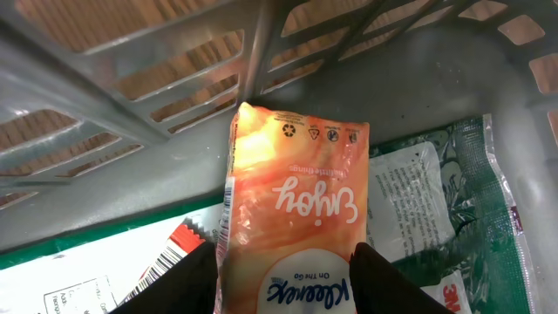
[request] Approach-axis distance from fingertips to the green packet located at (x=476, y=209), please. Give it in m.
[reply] 0.054m
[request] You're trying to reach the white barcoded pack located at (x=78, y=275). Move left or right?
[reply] left
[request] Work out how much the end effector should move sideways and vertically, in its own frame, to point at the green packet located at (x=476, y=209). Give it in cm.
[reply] right by 10.7cm / down by 2.0cm
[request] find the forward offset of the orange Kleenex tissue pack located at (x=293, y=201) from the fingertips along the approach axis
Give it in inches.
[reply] 0.2in
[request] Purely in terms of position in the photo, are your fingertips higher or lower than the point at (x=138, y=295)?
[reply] higher
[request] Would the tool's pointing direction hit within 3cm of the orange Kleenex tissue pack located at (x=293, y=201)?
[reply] yes
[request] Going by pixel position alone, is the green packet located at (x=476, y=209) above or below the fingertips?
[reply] above
